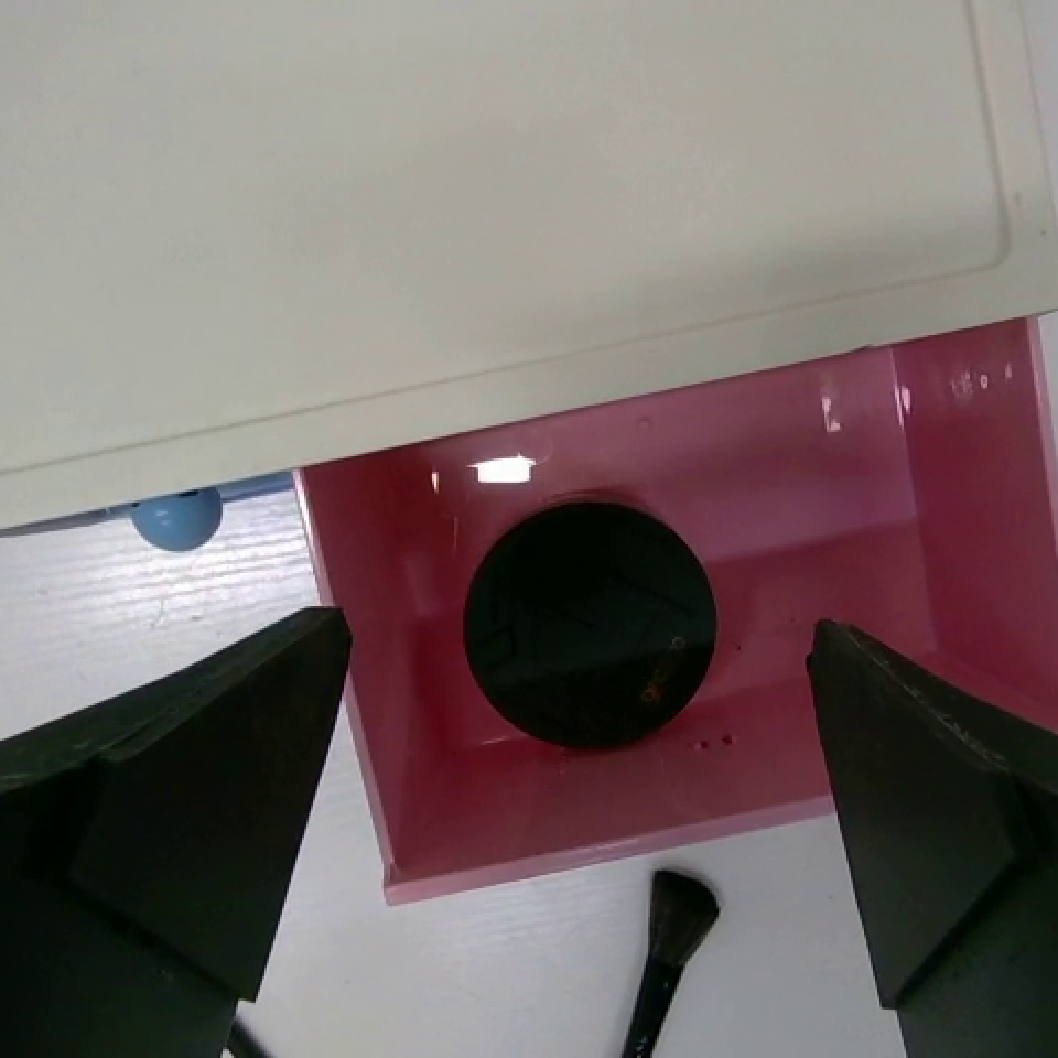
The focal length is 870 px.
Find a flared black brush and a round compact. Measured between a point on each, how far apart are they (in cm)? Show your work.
Flared black brush: at (684, 913), depth ≈ 32.8 cm
Round compact: at (591, 607), depth ≈ 20.5 cm
Offset across the image ≈ 13.1 cm
Depth offset = 32.8 − 20.5 = 12.3 cm
Straight-line distance = √(offset across the image² + depth offset²) = √(13.1² + 12.3²) = 18.0 cm
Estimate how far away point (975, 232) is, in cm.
16.1
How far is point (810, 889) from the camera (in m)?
0.337
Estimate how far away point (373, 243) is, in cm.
15.6
